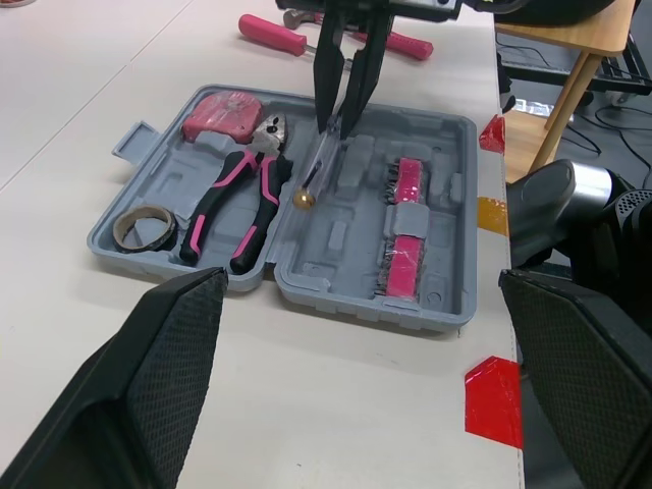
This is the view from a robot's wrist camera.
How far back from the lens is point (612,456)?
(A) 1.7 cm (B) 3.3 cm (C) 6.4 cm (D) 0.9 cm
C
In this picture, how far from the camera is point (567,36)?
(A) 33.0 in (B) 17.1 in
A
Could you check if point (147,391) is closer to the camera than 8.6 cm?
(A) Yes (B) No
A
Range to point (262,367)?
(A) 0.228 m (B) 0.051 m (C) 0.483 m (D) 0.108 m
A
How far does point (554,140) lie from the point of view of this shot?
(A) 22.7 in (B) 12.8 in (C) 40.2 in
C
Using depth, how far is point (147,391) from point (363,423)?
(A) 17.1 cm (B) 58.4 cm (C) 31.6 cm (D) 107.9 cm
A
